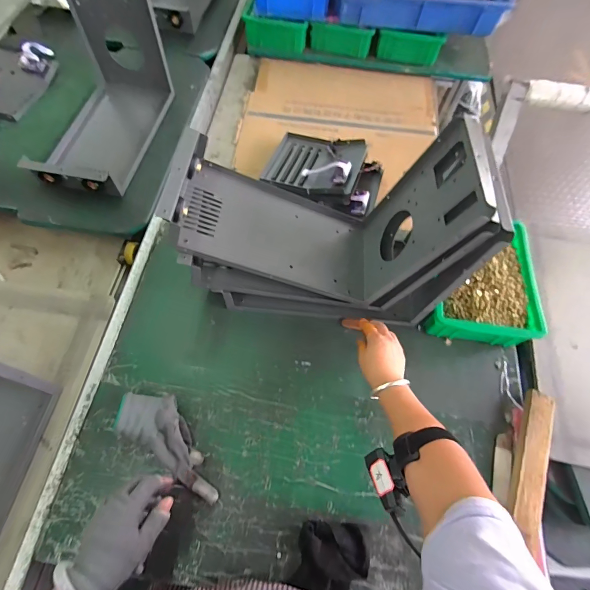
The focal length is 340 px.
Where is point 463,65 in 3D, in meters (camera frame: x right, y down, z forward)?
(0.474, -0.646, 0.996)

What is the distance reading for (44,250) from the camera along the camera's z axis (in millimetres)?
748

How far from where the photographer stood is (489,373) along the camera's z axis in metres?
0.592

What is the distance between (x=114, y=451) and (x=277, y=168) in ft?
2.109

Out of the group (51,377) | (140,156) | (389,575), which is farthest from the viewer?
(140,156)

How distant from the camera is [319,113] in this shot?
946mm

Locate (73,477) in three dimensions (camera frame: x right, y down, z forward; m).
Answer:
(-0.319, 0.264, 0.478)

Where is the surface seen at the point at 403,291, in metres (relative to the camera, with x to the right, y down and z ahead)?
(0.175, -0.005, 0.553)

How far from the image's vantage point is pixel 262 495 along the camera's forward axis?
484 mm

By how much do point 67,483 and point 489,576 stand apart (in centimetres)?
52.7

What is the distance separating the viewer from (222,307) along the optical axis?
24.08 inches

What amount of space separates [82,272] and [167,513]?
21.78 inches

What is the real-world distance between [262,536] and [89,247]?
66.9 centimetres

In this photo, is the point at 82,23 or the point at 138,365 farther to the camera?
the point at 82,23

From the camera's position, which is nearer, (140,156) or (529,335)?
(529,335)

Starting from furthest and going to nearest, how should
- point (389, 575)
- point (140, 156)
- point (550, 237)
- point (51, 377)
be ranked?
point (550, 237), point (140, 156), point (51, 377), point (389, 575)

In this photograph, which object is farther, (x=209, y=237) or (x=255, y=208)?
(x=255, y=208)

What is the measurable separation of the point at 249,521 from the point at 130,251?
0.528 m

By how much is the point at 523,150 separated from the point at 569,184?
30.6 centimetres

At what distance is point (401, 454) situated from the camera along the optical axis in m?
0.381

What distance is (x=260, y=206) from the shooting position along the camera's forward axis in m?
0.601

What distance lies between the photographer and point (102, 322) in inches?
23.32

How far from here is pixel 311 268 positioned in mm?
593
